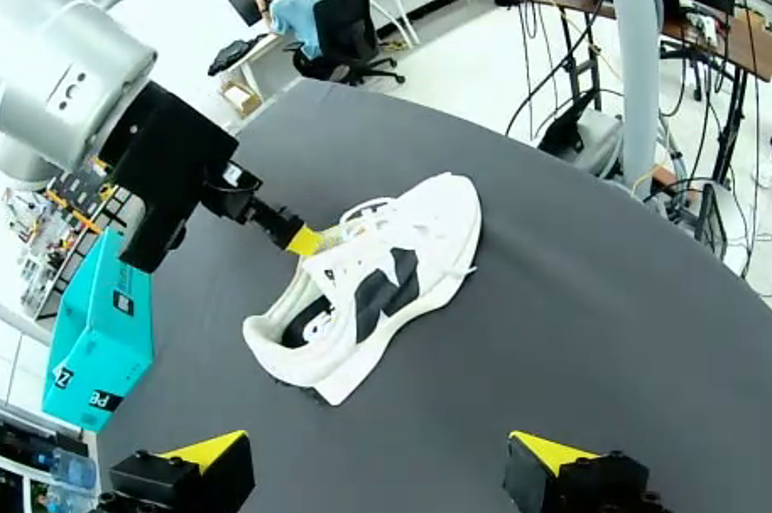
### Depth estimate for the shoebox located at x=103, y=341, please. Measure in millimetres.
Looks like 489 millimetres.

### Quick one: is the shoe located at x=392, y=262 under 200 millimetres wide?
yes

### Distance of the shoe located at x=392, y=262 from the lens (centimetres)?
Somewhere near 33.0 centimetres.

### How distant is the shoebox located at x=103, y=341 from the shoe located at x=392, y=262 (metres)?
Looks like 0.534 metres.

